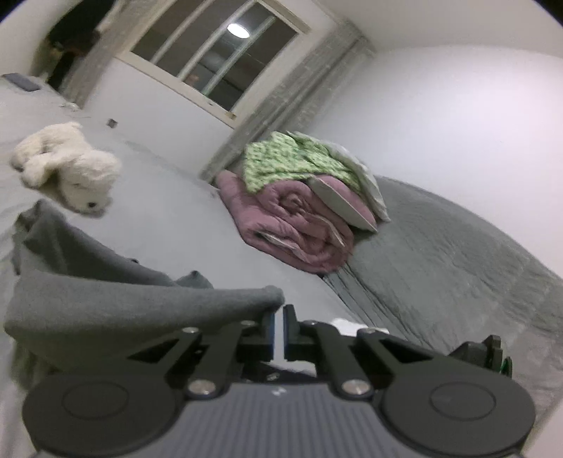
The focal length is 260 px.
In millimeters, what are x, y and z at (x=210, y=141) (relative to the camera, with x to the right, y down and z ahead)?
(-628, -972, 2237)

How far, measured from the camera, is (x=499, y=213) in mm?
831

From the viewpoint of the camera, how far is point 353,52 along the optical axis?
83.65 inches

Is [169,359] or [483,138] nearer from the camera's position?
[169,359]

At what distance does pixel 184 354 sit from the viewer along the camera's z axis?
7.9 centimetres

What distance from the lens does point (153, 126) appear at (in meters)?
1.992

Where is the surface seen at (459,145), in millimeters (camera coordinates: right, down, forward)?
(980, -551, 1102)

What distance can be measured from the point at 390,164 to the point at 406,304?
934mm

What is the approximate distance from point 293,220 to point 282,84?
1715 mm

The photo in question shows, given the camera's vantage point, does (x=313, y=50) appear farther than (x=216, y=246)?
Yes

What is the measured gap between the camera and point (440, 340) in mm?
703

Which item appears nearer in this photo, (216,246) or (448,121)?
(216,246)

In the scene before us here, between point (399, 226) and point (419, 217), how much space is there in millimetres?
109

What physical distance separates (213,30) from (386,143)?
76.25 inches

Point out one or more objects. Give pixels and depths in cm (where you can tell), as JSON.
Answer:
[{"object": "grey garment", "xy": [116, 303]}, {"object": "bed", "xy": [169, 218], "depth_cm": 66.1}, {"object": "pink quilt", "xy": [299, 226], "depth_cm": 102.7}]

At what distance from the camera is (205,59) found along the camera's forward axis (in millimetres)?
1948

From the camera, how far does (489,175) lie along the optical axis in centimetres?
91.4

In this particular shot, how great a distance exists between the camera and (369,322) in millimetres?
921
